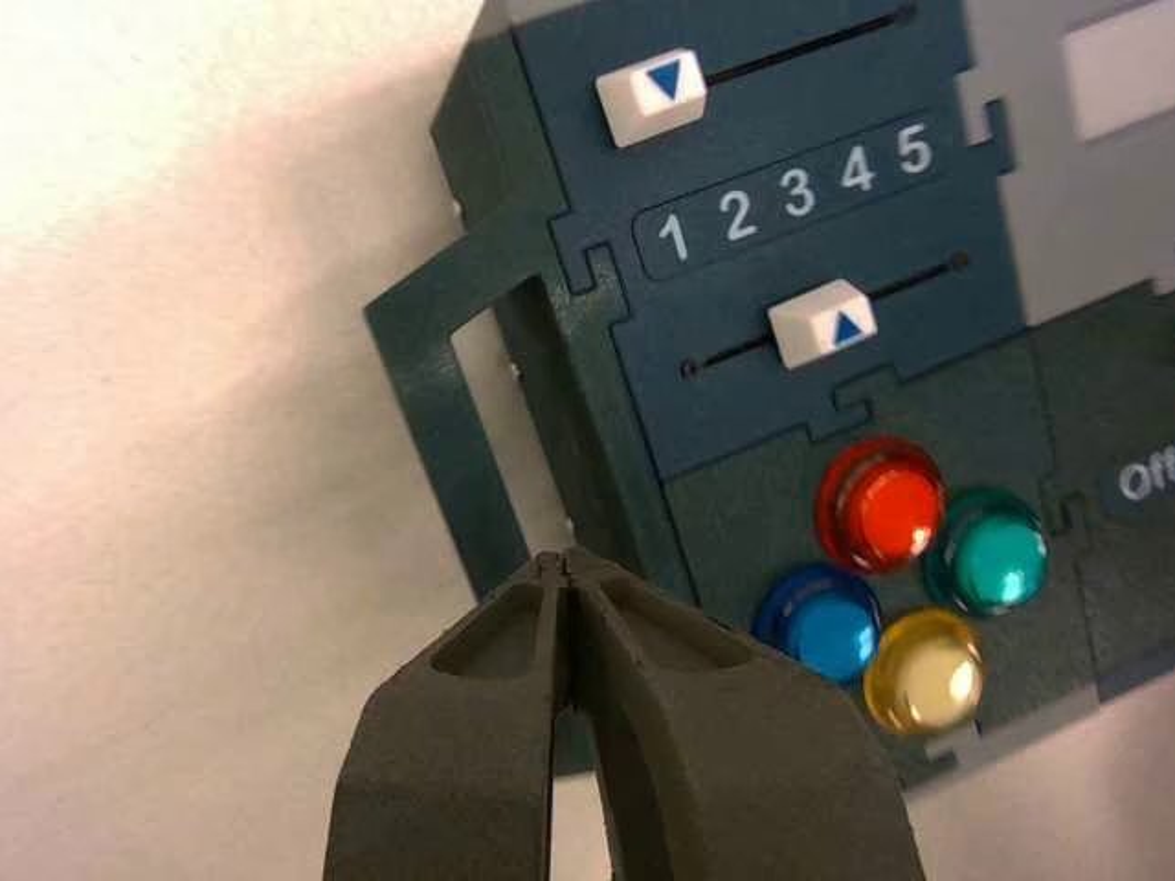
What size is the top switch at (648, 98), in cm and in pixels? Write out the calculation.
Real span ≈ 2.0 cm
Opposite edges: (606, 114), (704, 78)
Span in pixels = √((704 - 606)² + (114 - 78)²) = 104 px
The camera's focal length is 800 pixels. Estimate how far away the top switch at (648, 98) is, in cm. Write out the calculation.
Depth = focal length × real span / span in pixels = 800 × 2.0 / 104 = 15.4 cm
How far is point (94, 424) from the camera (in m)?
0.236
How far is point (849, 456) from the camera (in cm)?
18.9
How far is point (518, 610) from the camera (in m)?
0.110
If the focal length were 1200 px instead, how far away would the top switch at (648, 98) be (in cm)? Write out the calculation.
Depth = focal length × real span / span in pixels = 1200 × 2.0 / 104 = 23.1 cm
